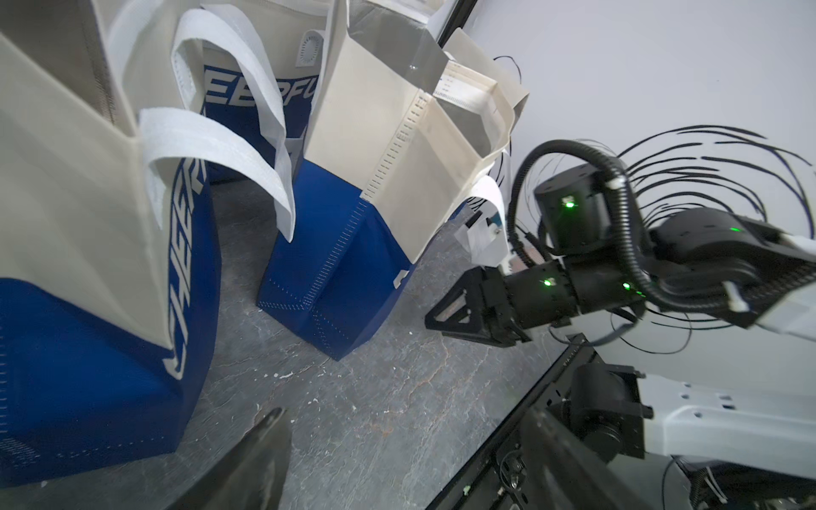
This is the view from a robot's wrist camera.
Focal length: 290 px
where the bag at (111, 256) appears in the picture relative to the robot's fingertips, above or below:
above
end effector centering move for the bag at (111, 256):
left by 3.5 in and up by 2.0 in
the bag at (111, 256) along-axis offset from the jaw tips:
0.5 in
